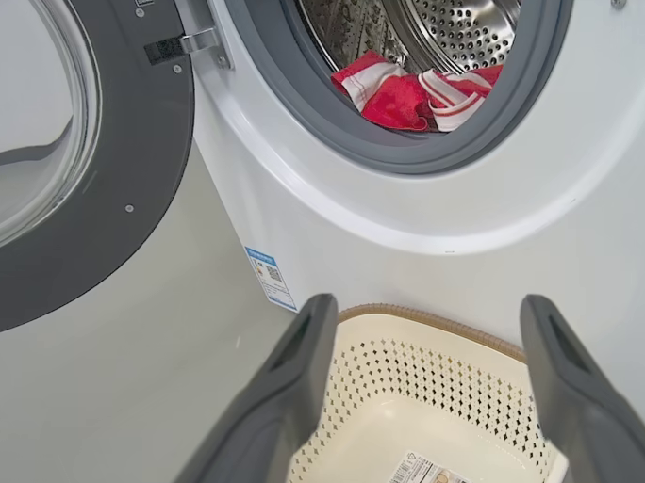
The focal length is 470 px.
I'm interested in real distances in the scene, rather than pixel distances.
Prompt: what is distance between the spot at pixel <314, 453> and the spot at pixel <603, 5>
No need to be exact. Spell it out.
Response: twenty inches

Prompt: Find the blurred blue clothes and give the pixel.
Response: not in frame

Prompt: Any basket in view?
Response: yes

